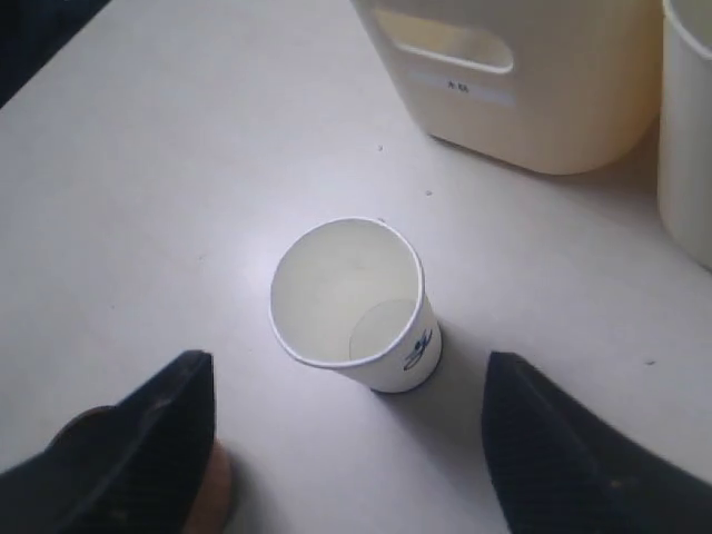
In terms of distance to the camera, between pixel 156,413 and pixel 170,349 the larger belongs to pixel 170,349.
The scene depth at pixel 369,71 is 43.4 centimeters.
Comparing pixel 622,194 with pixel 97,317, the nearer to the camera is pixel 622,194.
Looking at pixel 126,473 and pixel 175,487, what sits nearer the lens is pixel 126,473.
